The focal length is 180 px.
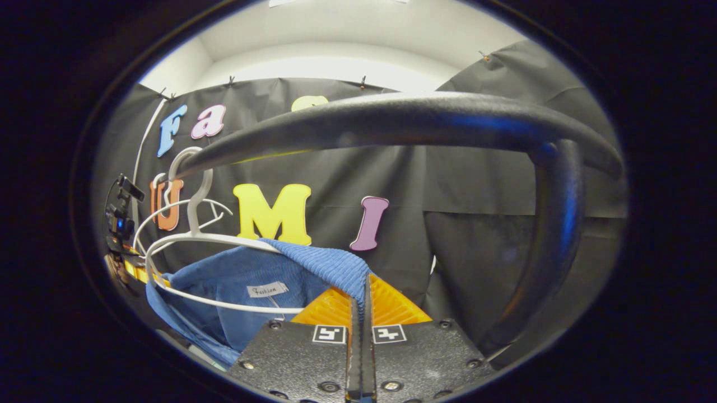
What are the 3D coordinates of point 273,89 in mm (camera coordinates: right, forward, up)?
(-459, 671, 702)

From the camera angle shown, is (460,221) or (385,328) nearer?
(385,328)

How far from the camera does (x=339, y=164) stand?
29.95 inches

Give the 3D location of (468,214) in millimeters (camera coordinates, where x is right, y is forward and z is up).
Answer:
(407, 585, -37)

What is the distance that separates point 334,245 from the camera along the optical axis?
757 millimetres

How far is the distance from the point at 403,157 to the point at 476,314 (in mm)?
862

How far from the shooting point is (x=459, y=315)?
52.9 centimetres

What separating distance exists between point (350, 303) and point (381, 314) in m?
0.022

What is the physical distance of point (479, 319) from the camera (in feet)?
1.363

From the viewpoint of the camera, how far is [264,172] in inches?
27.07

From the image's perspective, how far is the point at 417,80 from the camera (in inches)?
35.82

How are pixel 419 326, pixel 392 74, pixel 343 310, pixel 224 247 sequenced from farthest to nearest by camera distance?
pixel 392 74 > pixel 224 247 > pixel 343 310 > pixel 419 326

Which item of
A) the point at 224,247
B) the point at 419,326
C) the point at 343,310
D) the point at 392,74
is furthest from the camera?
the point at 392,74

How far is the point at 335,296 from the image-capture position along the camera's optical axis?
102 mm

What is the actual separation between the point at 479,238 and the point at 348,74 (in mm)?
1167

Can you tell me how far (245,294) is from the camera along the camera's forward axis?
0.516ft

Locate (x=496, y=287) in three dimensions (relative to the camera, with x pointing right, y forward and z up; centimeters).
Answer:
(44.9, 39.9, -30.6)

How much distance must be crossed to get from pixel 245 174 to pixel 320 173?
345 mm

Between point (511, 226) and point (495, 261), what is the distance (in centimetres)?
13.8

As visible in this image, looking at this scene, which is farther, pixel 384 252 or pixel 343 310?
pixel 384 252

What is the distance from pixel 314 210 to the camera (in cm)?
74.1

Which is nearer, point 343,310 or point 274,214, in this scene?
point 343,310

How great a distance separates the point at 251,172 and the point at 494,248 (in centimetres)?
99.6
